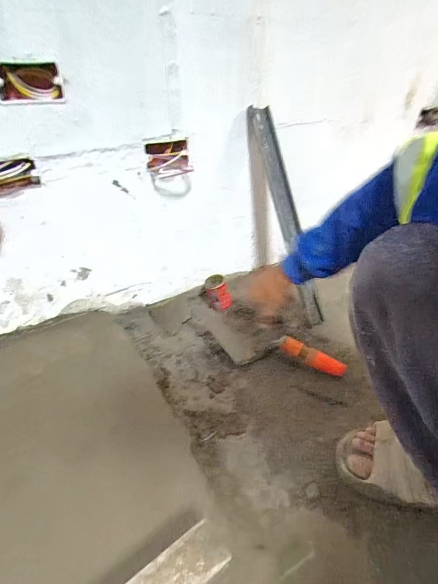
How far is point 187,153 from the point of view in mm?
749

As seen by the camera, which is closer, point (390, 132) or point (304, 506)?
point (304, 506)

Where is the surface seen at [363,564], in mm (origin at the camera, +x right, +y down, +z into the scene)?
(187, 352, 423)

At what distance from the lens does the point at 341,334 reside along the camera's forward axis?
2.550 ft

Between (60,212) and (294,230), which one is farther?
(294,230)

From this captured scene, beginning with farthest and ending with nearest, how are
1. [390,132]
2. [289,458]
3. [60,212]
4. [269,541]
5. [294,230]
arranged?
[390,132]
[294,230]
[60,212]
[289,458]
[269,541]

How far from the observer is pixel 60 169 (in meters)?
0.64

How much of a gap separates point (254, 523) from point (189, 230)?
663 mm

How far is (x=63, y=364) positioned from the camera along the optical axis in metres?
0.66

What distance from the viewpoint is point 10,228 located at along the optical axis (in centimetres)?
63.6

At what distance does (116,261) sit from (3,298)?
9.50 inches

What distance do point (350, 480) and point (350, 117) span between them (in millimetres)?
973

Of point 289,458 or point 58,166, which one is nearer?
point 289,458

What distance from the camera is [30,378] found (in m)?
0.66

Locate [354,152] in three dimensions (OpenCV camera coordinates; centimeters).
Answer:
(48.7, -50.2, 118.0)

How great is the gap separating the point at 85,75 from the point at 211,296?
52.1 cm

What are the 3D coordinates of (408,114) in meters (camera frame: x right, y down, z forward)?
(0.668, -0.627, 1.159)

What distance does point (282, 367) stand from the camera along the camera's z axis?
26.76 inches

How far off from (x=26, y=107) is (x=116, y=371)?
1.683 feet

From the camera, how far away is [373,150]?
123.1 cm

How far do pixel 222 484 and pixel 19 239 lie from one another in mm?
585

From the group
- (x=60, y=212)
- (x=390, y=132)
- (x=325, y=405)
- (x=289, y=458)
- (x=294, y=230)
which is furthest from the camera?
(x=390, y=132)

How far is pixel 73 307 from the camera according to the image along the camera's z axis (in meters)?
0.76
